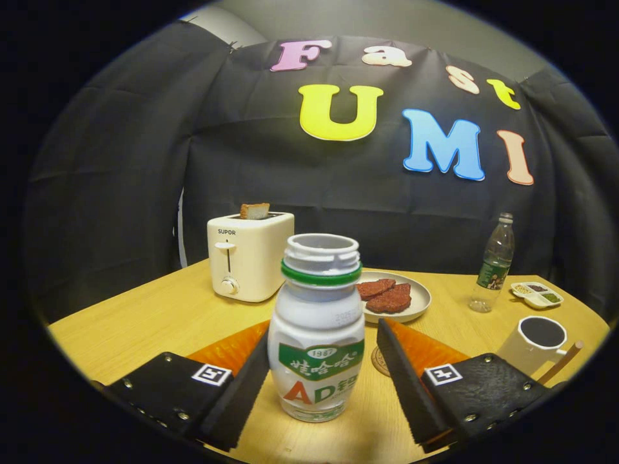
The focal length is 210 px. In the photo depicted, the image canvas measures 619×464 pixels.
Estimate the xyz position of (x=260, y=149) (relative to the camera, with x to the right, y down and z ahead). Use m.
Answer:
(-0.174, -0.325, 0.671)

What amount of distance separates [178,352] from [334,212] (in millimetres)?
585

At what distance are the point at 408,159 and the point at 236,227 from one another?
0.59 m

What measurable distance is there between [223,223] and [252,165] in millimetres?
440

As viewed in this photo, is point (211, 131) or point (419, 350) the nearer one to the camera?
point (419, 350)

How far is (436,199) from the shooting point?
23.74 inches

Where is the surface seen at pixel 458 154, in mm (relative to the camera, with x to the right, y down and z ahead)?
(521, -332, 574)

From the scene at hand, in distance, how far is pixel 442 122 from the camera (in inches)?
22.37

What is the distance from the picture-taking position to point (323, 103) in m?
0.62

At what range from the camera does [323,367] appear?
88 millimetres

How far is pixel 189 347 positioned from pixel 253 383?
0.640 ft

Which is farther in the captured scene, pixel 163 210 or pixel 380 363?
pixel 163 210

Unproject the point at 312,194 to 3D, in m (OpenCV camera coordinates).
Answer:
(0.008, -0.135, 0.663)

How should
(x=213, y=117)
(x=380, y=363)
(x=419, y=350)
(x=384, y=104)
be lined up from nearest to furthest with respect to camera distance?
(x=419, y=350), (x=380, y=363), (x=384, y=104), (x=213, y=117)

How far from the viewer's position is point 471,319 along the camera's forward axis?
0.823 ft

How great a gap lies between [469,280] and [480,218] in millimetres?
329

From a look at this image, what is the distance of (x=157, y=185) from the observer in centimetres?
59.4

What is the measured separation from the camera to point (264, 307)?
1.100ft

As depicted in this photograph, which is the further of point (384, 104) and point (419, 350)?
point (384, 104)

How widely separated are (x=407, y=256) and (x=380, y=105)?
0.62 m

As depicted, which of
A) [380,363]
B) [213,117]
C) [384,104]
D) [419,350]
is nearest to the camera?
[419,350]

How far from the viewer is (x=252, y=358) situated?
8.7 centimetres

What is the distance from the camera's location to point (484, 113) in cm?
52.0
